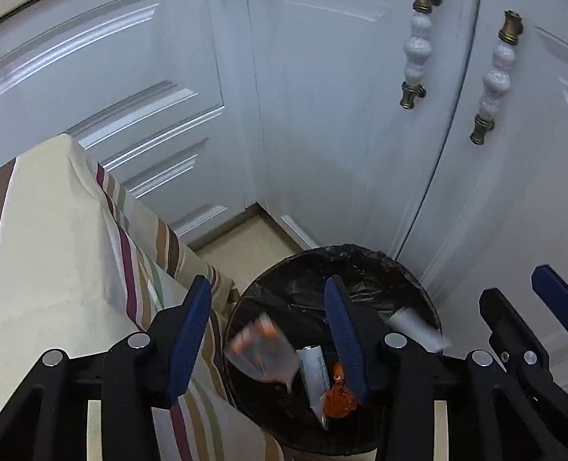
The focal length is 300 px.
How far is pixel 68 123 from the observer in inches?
14.33

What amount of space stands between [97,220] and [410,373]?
0.199 meters

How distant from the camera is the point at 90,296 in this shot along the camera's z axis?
5.45 inches

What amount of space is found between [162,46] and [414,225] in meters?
0.463

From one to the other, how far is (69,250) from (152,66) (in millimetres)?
383

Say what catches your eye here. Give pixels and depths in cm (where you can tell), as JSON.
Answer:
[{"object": "black bag", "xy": [366, 270], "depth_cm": 42.0}, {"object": "orange-dotted clear wrapper", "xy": [263, 355]}]

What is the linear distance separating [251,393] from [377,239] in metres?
0.287

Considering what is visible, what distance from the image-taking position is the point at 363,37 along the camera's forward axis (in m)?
0.261

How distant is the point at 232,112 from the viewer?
569 millimetres

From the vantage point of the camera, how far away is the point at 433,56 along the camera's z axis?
212mm

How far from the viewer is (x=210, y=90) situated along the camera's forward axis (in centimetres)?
50.7

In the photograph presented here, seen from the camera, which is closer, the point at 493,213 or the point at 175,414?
the point at 175,414

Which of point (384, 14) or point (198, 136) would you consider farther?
point (198, 136)

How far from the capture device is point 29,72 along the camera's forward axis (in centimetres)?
26.6

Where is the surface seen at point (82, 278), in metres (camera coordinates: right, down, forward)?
(-0.114, 0.030, 0.144)

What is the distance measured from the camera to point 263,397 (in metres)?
0.353

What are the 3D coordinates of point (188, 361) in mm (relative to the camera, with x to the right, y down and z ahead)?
(-29, 42, 85)

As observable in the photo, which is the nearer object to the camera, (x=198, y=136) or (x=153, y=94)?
(x=153, y=94)
